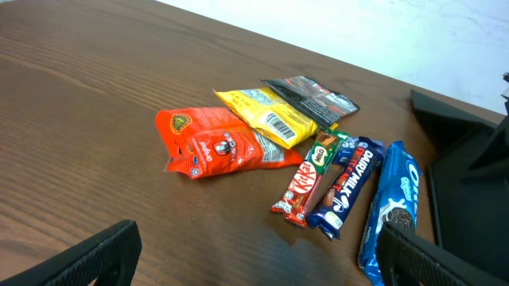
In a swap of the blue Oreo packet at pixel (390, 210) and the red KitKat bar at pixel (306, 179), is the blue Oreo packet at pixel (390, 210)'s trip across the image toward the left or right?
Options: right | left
left
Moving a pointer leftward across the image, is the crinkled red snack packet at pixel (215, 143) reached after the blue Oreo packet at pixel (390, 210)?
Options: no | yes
yes
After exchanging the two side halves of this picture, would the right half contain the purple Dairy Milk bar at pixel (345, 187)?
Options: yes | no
no
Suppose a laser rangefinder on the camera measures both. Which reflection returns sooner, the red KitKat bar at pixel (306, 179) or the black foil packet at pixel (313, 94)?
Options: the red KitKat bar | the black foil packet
the red KitKat bar
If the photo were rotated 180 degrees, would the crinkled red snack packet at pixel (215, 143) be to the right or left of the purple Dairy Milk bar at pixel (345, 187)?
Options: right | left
right
